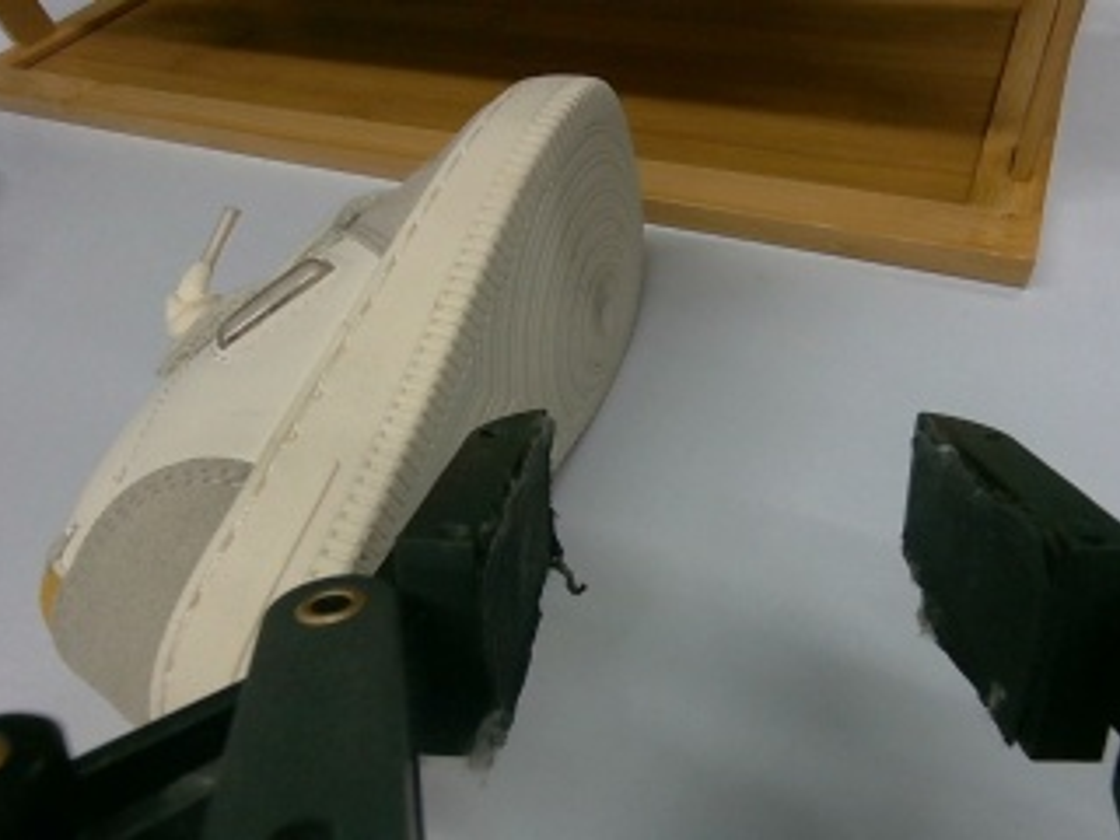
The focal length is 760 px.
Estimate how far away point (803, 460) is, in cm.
17.9
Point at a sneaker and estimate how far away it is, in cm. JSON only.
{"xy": [439, 323], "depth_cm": 12.4}
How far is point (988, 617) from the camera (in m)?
0.080
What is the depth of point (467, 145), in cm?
14.3
